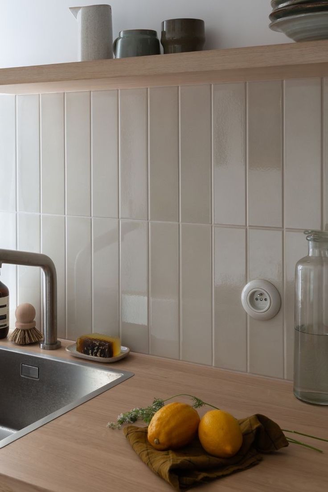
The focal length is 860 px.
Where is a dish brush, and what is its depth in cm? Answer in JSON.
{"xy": [25, 326], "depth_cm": 202.0}
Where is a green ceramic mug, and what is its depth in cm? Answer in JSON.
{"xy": [136, 43], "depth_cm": 175.8}
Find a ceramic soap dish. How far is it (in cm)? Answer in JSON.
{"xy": [95, 358], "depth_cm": 188.2}
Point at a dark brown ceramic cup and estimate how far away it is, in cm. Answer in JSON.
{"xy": [182, 35], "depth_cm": 172.3}
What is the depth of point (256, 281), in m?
1.790
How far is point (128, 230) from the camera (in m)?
1.949
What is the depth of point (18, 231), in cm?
212.5
